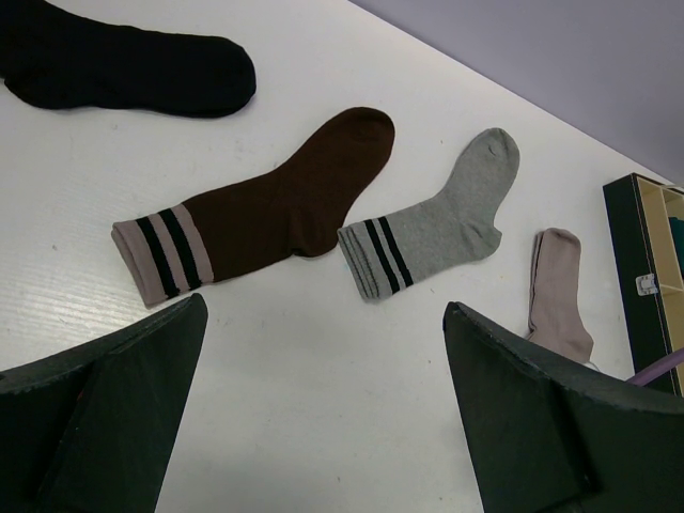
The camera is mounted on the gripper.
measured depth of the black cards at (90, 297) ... no black cards in view
the spot at pixel (454, 48) depth estimate ... 55.9 cm
the spot at pixel (436, 269) distance from the dark striped cuff at (375, 257) ... 7.7 cm
the spot at pixel (114, 97) z distance from camera ... 35.8 cm
